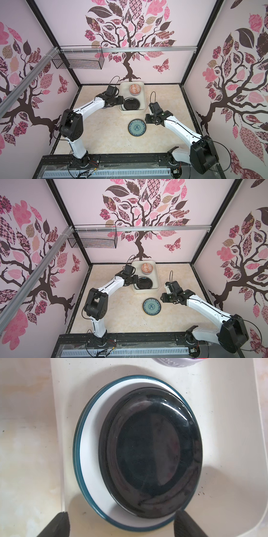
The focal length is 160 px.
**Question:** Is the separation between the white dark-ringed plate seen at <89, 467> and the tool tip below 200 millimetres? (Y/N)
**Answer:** Y

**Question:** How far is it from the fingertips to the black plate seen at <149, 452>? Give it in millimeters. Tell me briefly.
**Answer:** About 138 millimetres straight-line.

